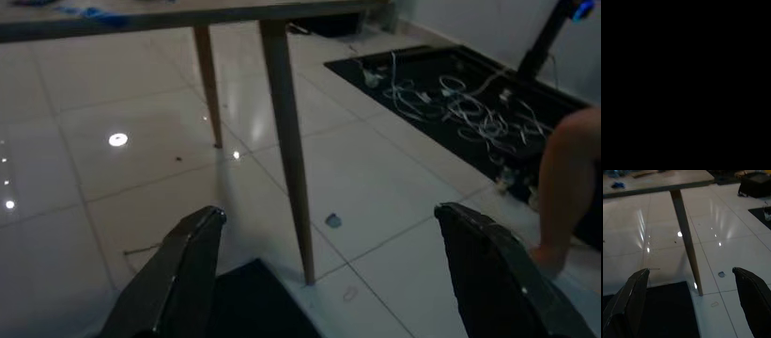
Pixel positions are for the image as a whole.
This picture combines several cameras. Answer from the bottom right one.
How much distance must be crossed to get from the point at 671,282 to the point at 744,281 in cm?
87.1

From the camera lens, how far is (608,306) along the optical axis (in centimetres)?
7.0

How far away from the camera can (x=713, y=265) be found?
1.02 metres

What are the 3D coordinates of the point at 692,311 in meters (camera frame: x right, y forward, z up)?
(0.029, 0.786, -0.318)

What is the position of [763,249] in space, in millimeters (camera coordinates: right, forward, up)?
(581, 1105, 37)

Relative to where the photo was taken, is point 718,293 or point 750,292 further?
point 718,293

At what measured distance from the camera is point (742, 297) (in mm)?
95

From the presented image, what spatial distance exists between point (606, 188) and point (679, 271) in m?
0.67

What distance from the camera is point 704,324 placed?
2.409 feet

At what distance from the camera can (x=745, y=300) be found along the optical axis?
8.9cm

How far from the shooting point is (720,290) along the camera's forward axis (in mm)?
877

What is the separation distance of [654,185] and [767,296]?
1.535 feet

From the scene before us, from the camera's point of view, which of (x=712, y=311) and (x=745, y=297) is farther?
(x=712, y=311)

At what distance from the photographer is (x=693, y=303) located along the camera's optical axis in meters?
0.82

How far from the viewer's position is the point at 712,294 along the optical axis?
858mm

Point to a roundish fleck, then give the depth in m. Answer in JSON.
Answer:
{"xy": [721, 274], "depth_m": 0.959}

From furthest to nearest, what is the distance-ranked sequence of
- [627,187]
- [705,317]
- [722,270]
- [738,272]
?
[722,270]
[705,317]
[627,187]
[738,272]

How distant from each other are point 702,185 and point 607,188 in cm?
32.2
